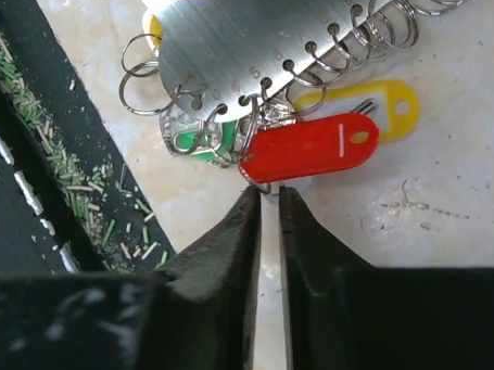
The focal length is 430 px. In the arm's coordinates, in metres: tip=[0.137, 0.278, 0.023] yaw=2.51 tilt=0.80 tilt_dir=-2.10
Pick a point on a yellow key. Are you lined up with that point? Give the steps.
Yellow key: at (395, 115)
Going straight down, the gripper lands at: (276, 186)
Gap right in the picture ≈ 0.044 m
Gap up in the picture ≈ 0.027 m
Picture right, in the arm's axes = (cos(yaw), sin(yaw)) = (cos(2.51), sin(2.51)) = (-0.807, 0.590)
Picture up, in the arm's axes = (-sin(yaw), cos(yaw)) = (-0.590, -0.807)
Move = gap right × picture right + gap up × picture up = 0.044 × (-0.807, 0.590) + 0.027 × (-0.590, -0.807) = (-0.051, 0.004) m
New position = tip + move = (0.137, 0.278) + (-0.051, 0.004) = (0.086, 0.282) m
Length of the move = √((-0.051)² + 0.004²) = 0.051 m
Lined up (within 0.02 m)? 0.051 ≥ 0.02, so no
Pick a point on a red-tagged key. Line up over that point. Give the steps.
Red-tagged key: at (334, 143)
Going straight down, the gripper lands at: (276, 186)
Gap right in the picture ≈ 0.021 m
Gap up in the picture ≈ 0.018 m
Picture right, in the arm's axes = (cos(yaw), sin(yaw)) = (cos(2.51), sin(2.51)) = (-0.807, 0.590)
Picture up, in the arm's axes = (-sin(yaw), cos(yaw)) = (-0.590, -0.807)
Move = gap right × picture right + gap up × picture up = 0.021 × (-0.807, 0.590) + 0.018 × (-0.590, -0.807) = (-0.028, -0.002) m
New position = tip + move = (0.137, 0.278) + (-0.028, -0.002) = (0.109, 0.276) m
Length of the move = √((-0.028)² + (-0.002)²) = 0.028 m
Lined up before moving (within 0.02 m)? 0.028 ≥ 0.02, so no
